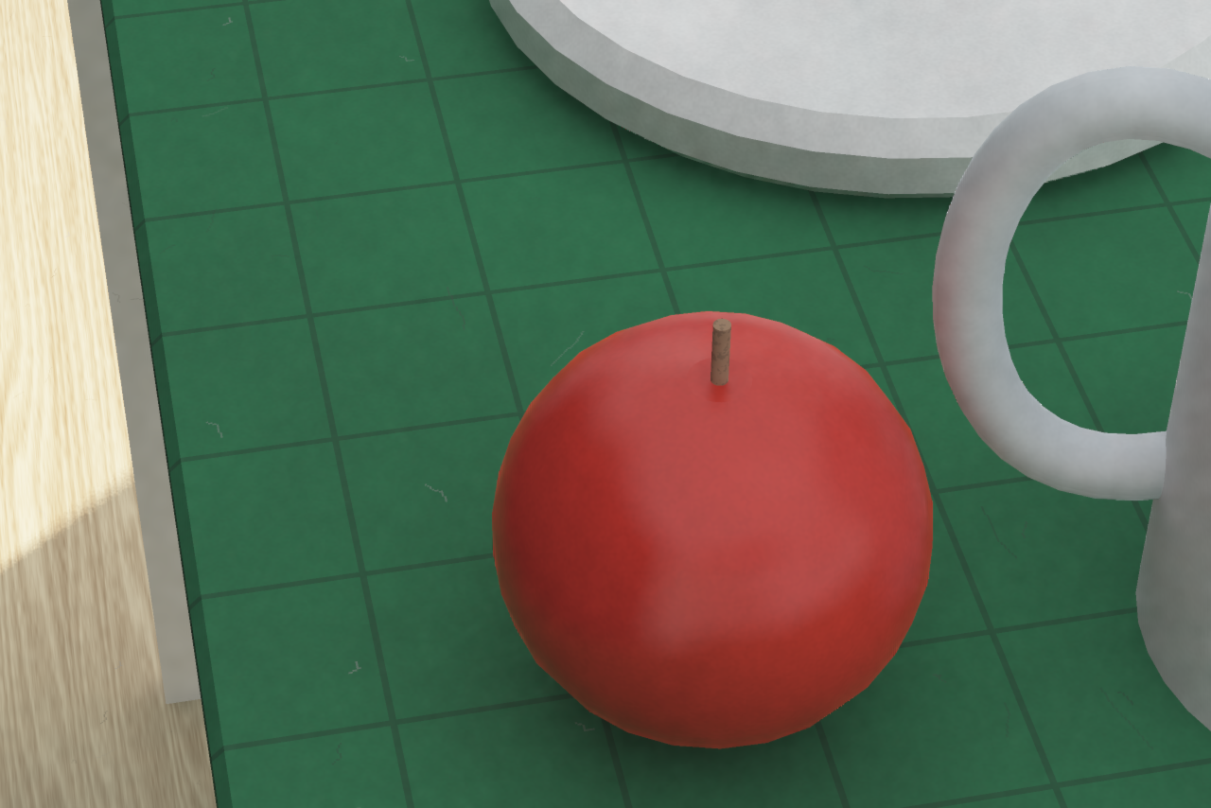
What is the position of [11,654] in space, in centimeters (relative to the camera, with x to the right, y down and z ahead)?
(-33.8, 14.2, 167.6)

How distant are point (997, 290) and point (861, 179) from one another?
0.105 m

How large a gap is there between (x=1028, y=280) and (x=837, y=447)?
120 mm

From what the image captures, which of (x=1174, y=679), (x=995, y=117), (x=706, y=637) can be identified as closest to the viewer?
(x=706, y=637)

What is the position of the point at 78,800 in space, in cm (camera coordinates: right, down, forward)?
(-28.6, 21.5, 159.9)

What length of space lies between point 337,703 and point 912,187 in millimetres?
149

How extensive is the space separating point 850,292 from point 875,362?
0.018 m

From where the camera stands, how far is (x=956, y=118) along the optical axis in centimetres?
51.6

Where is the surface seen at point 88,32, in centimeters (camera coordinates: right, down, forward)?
(-23.4, -16.8, 133.5)

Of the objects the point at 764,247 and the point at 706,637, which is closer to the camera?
the point at 706,637

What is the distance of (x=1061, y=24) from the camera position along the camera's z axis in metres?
0.537

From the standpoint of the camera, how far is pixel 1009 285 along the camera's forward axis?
0.511 m

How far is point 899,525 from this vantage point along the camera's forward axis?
40.8cm

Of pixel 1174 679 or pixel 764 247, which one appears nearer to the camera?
pixel 1174 679

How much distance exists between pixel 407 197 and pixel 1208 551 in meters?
0.172

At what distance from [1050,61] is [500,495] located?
6.42 inches

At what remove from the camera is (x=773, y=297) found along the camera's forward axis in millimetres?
508

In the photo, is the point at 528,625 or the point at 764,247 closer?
the point at 528,625

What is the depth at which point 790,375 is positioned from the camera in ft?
1.342

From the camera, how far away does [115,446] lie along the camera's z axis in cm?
180.0

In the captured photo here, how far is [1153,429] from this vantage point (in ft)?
1.593

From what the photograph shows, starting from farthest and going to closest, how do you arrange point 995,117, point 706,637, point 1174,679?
point 995,117, point 1174,679, point 706,637

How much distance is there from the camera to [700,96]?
523 mm
